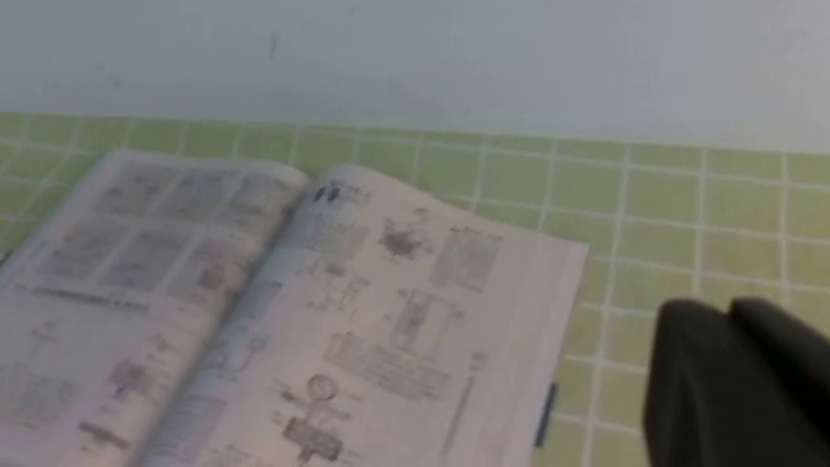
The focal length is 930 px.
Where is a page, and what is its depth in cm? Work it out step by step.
Location: (393, 334)
Opposite edges: (235, 310), (539, 417)
Apparent span = sqrt((539 - 235)^2 + (417 - 310)^2) = 322 px
Physical span: about 18.4 cm
Distance from the camera = focal length * physical span / apparent span = 930 * 18.4 / 322 = 53.1 cm
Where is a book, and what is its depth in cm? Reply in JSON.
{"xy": [204, 313], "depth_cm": 57.5}
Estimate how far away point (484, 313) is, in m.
0.565
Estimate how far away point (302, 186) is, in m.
0.669
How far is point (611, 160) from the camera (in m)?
0.654
